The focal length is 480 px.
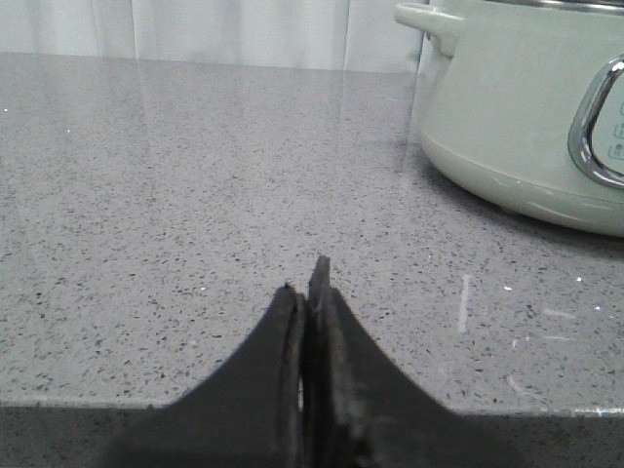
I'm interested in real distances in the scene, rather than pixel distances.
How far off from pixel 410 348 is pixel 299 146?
260 millimetres

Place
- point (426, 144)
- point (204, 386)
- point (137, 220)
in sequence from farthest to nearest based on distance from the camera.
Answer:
1. point (426, 144)
2. point (137, 220)
3. point (204, 386)

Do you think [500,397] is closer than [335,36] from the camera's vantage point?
Yes

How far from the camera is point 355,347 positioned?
0.089 meters

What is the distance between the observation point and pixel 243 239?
286 millimetres

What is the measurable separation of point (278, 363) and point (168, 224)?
232mm

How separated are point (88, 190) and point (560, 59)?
306 millimetres

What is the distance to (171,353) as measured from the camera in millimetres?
202

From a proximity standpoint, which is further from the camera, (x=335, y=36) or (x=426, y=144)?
(x=335, y=36)

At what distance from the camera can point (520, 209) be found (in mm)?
307

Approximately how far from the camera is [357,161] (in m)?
0.409

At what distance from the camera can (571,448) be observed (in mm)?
184

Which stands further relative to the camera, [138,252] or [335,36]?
[335,36]

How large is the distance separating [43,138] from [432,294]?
0.359 m

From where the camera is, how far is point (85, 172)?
363 millimetres

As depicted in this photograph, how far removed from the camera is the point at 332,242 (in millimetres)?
288

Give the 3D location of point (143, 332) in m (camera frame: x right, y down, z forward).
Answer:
(-0.074, 0.053, 0.211)

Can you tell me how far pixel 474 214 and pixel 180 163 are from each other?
228 millimetres

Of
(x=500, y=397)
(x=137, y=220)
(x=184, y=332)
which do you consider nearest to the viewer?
(x=500, y=397)

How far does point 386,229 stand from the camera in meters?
0.305

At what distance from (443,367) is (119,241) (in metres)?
0.190

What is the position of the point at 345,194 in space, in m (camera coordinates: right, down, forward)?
(0.024, -0.013, 0.349)

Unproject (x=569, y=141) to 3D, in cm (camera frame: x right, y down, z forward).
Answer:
(14.2, -3.9, 26.6)
